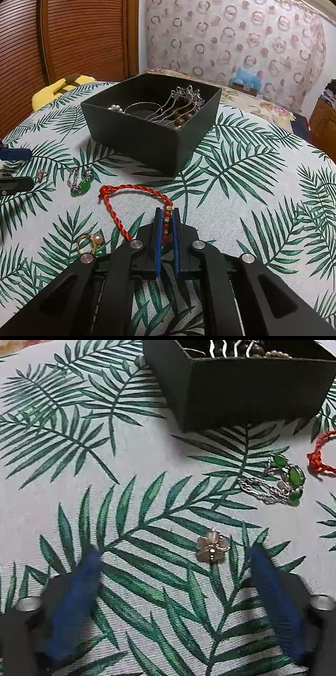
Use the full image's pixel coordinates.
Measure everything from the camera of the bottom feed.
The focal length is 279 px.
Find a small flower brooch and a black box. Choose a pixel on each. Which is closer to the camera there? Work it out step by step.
Small flower brooch: pixel (211, 548), depth ~ 13.5 cm
Black box: pixel (248, 392), depth ~ 17.4 cm
Depths: 13.5 < 17.4
Answer: small flower brooch
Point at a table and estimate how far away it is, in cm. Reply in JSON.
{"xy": [4, 460], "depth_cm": 16.3}
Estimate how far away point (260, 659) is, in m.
0.101
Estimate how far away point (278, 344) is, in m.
0.237
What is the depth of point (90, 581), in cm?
10.0
